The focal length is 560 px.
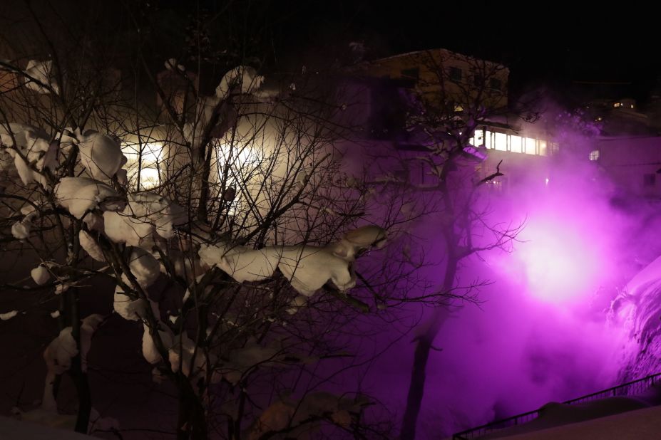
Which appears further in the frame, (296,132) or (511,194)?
(511,194)

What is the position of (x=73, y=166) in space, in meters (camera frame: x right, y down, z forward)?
(-3.05, -0.63, 6.59)

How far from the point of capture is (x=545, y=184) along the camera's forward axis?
113 ft

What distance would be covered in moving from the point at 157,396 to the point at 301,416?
683 centimetres

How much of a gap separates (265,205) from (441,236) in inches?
478

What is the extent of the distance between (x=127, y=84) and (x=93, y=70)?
1957 mm

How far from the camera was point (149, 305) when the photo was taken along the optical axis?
237 inches

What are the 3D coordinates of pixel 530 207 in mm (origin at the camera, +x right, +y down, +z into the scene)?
(10825, -677, 30094)

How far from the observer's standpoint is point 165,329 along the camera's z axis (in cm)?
641

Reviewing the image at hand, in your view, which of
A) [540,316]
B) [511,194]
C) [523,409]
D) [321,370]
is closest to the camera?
[321,370]

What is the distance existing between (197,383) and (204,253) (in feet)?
6.44

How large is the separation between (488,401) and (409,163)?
1037cm

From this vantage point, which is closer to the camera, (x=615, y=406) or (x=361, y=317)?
(x=615, y=406)

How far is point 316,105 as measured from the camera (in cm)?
945

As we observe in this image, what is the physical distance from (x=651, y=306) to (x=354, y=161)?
46.5 feet

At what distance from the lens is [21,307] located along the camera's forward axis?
1323 cm

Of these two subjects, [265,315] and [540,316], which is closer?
[265,315]

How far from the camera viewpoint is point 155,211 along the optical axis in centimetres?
520

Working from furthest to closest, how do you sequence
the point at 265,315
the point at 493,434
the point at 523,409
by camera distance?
1. the point at 523,409
2. the point at 493,434
3. the point at 265,315

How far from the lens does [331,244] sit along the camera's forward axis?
581 centimetres

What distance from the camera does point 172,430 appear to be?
38.3ft

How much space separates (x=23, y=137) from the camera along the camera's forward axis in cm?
562

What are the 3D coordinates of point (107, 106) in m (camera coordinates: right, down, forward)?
(-3.00, -1.53, 7.45)
